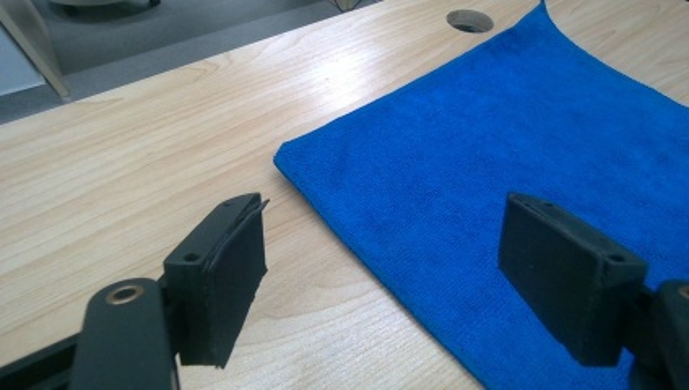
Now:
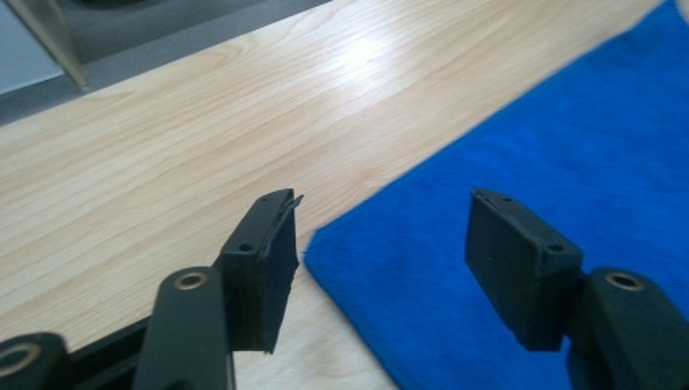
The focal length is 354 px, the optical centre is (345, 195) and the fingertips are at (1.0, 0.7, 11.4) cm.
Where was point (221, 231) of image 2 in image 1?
[193, 211]
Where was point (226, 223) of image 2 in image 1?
[198, 205]
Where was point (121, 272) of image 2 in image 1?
[108, 241]
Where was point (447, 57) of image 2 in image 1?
[391, 78]
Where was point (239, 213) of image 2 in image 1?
[210, 197]
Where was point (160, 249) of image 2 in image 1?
[142, 224]
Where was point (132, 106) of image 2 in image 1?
[121, 110]
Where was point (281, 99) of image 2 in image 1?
[251, 108]
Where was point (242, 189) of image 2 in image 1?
[213, 178]
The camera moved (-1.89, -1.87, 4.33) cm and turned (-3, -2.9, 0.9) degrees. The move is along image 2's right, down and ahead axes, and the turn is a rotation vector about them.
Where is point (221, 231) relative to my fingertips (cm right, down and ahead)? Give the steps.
Match in image 1: (193, 211)
Lens distortion: small
Corrected for the turn = (193, 211) rotated by (3, 2.9, -0.9) degrees = (214, 195)
Shift in y = 195 - 231 = -36 px
Pixels from centre = 195 - 195 = 0 px
Depth = (focal length * move down - pixels from centre * move ahead) / shift = (354 * (-1.87) - 0 * 4.33) / (-36) = (-661.98 - 0) / (-36) = -661.98 / (-36) = 18.4 cm
Right of the camera = (x - centre x) * depth / focal length = (221 - 345) * 18.4 / 354 = -6.4 cm
Down from the camera = (y - centre y) * depth / focal length = (231 - 195) * 18.4 / 354 = 1.9 cm
From the fingertips = (right, down, depth) - fingertips = (-6.4, 1.9, 18.4) - (1.0, 0.7, 11.4) = (-7.4, 1.2, 7.0) cm
Between the fingers? no
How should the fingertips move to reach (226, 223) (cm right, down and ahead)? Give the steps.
Match in image 1: (198, 205)
Lens distortion: small
Corrected for the turn = (198, 205) rotated by (3, 2.9, -0.9) degrees = (219, 189)
Shift in y = 189 - 223 = -34 px
Pixels from centre = 189 - 195 = -6 px
Depth = (focal length * move down - pixels from centre * move ahead) / shift = (354 * (-1.87) - (-6) * 4.33) / (-34) = (-661.98 - (-25.98)) / (-34) = -636 / (-34) = 18.7 cm
Right of the camera = (x - centre x) * depth / focal length = (226 - 345) * 18.7 / 354 = -6.3 cm
Down from the camera = (y - centre y) * depth / focal length = (223 - 195) * 18.7 / 354 = 1.5 cm
From the fingertips = (right, down, depth) - fingertips = (-6.3, 1.5, 18.7) - (1.0, 0.7, 11.4) = (-7.3, 0.8, 7.3) cm
Between the fingers? no
